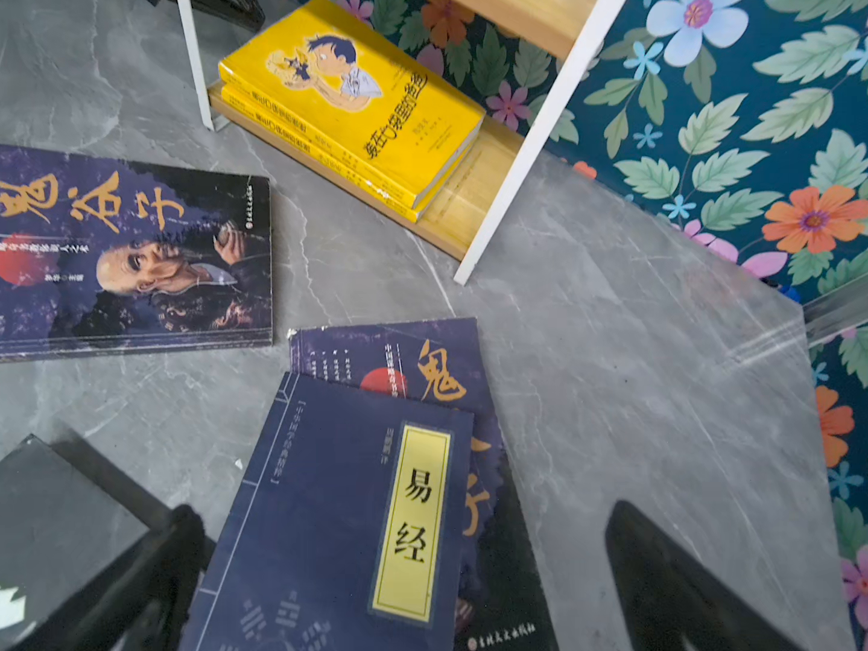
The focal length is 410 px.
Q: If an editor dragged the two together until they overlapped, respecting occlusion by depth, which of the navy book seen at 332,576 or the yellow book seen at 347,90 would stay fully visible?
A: the navy book
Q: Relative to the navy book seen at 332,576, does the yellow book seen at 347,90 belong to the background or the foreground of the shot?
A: the background
